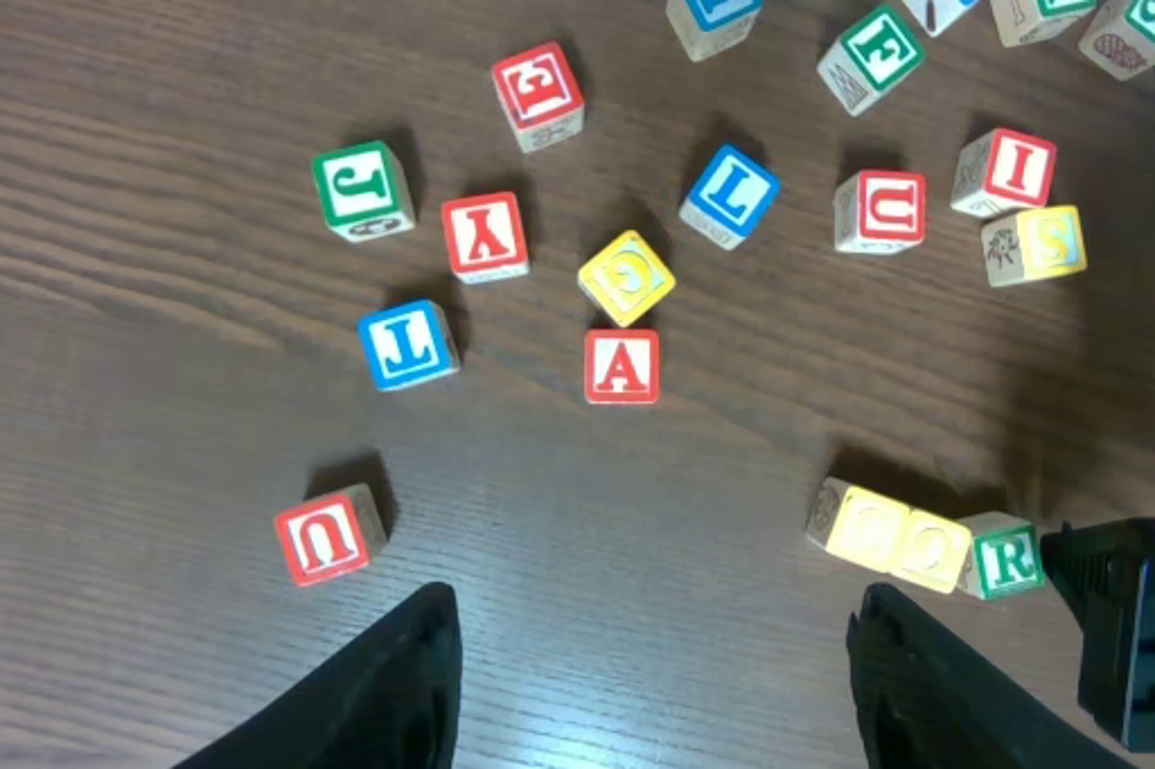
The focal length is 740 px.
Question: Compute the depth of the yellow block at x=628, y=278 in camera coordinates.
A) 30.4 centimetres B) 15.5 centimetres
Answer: A) 30.4 centimetres

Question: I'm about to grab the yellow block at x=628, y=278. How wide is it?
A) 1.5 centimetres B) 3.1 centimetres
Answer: B) 3.1 centimetres

